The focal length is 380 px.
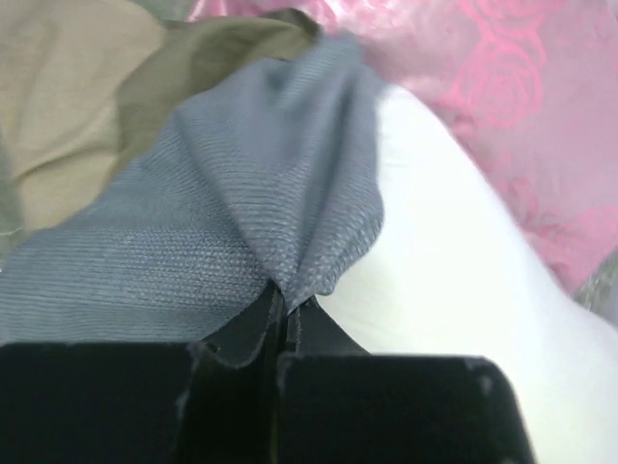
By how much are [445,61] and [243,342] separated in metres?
0.374

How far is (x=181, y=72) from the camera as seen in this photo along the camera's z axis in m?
0.298

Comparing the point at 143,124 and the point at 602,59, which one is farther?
the point at 602,59

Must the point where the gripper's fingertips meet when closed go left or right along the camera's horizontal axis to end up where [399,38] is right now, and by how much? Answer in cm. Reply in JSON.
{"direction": "right", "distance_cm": 9.2}

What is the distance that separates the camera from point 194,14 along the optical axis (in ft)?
1.224

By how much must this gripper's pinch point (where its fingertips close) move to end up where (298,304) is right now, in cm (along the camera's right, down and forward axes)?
(0.3, 0.2, -4.3)

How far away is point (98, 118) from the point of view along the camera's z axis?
316mm

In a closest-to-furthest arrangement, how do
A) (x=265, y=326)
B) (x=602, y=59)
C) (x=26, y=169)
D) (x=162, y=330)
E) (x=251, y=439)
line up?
(x=251, y=439) → (x=265, y=326) → (x=162, y=330) → (x=26, y=169) → (x=602, y=59)

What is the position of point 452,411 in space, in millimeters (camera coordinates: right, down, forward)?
(12, 14, 30)

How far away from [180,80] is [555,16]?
0.373 meters

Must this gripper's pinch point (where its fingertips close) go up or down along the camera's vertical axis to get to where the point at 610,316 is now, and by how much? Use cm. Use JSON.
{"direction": "down", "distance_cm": 15.3}

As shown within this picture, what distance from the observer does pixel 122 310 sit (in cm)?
13.7

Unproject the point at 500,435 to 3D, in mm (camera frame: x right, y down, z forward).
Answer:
(15, 15, 29)

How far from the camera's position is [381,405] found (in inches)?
1.19

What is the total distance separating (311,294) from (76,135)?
0.960 feet

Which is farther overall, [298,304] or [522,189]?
[522,189]

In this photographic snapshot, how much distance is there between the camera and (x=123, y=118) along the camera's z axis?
317 mm

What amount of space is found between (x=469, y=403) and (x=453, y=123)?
1.376 ft

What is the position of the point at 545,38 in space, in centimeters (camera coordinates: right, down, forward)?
(24.1, -19.9, 37.9)

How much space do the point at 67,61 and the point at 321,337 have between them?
36.4 centimetres

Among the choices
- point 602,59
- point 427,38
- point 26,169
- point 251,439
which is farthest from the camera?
point 602,59

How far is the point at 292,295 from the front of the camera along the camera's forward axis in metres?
0.113

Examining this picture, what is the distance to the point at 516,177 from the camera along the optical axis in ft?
1.484

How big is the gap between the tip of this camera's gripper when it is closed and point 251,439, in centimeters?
8.9

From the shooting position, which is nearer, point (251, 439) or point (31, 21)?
point (251, 439)

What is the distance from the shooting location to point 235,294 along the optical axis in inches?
5.32
